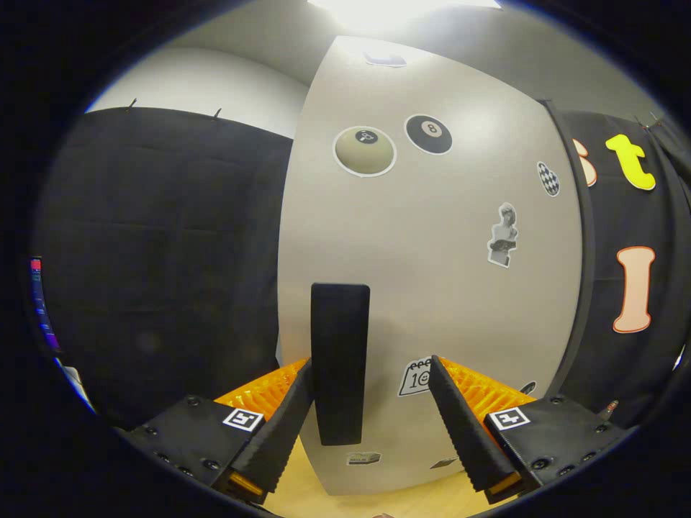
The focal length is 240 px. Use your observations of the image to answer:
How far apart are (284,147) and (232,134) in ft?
1.078

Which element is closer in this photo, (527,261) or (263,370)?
(527,261)

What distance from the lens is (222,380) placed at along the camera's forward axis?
76.4 cm

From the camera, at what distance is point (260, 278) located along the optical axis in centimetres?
98.8

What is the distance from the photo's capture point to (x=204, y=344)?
756 millimetres

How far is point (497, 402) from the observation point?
0.070 metres

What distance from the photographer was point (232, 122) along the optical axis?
0.936m

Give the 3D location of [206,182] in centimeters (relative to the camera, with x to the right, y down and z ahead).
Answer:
(-62.6, -38.7, 86.1)

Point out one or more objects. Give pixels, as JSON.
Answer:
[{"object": "black handle", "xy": [340, 363]}, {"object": "door", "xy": [430, 273]}]

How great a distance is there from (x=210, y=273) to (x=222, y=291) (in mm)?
95

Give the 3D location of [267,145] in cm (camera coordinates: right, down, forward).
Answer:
(-44.2, -69.7, 109.1)

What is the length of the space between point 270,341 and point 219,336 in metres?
0.240

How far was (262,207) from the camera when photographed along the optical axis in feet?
3.435

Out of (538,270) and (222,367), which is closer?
(538,270)

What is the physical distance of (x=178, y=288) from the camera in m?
0.734

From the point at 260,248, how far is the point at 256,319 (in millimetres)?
356

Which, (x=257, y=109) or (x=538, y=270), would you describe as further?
(x=257, y=109)

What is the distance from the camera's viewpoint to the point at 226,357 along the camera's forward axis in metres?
0.806
